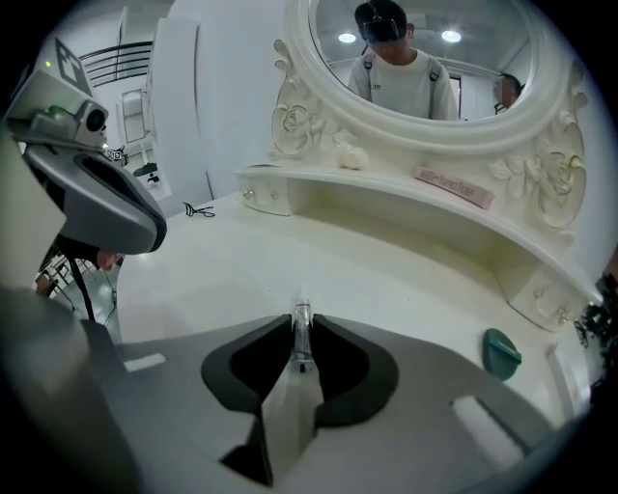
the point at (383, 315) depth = 11 cm
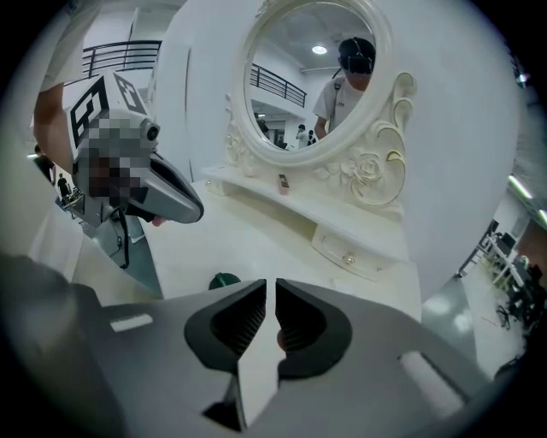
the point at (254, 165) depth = 47 cm
